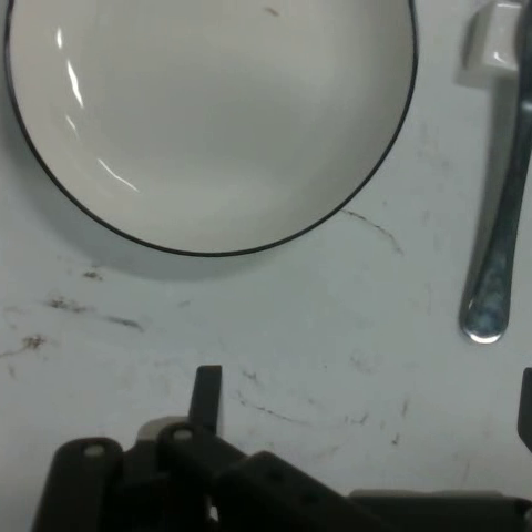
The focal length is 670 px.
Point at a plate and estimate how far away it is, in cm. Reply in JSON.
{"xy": [207, 126], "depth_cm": 31.8}
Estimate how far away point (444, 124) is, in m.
0.32
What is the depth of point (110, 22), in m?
0.31
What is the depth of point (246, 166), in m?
0.32
